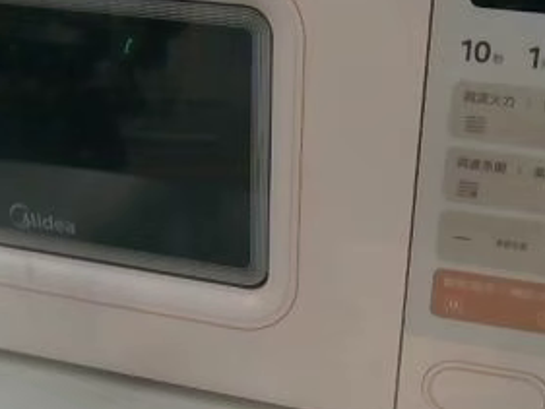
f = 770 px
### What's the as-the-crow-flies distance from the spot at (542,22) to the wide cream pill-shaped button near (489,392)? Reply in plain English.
Just about 0.159 meters.

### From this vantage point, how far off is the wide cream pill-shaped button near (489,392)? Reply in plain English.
Approximately 0.324 meters.

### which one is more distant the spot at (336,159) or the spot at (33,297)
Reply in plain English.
Farther: the spot at (33,297)

